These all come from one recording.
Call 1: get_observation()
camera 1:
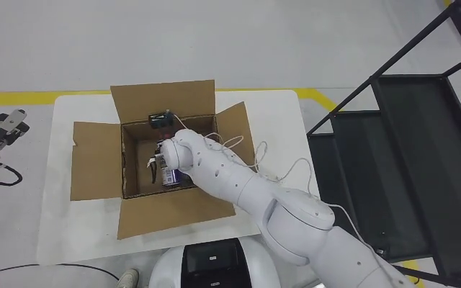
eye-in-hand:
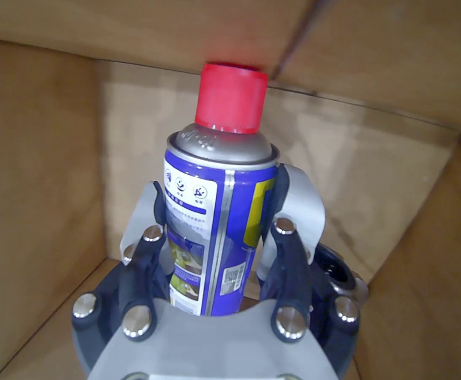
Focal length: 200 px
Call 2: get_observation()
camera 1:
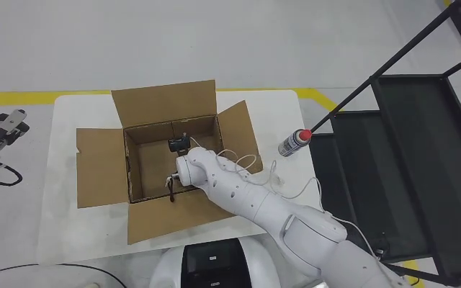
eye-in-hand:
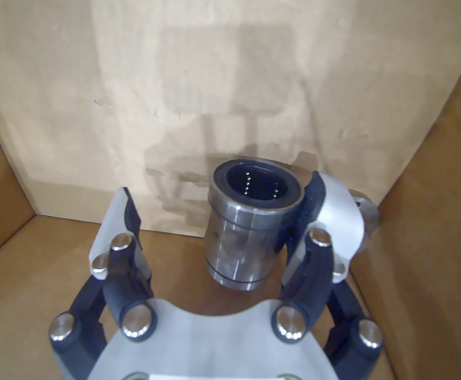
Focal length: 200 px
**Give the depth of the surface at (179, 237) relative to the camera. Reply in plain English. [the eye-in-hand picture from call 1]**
The camera is 10.1 centimeters from the surface at (179, 237).

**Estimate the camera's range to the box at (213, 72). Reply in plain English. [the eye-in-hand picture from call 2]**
10.0 centimeters from the camera.

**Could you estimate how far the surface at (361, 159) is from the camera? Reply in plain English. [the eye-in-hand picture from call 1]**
The surface at (361, 159) sits about 15.6 centimeters away.

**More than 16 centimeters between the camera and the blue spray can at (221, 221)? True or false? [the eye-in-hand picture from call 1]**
False

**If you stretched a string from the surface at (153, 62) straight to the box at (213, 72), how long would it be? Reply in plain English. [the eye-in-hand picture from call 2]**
My estimate is 3.2 centimeters.

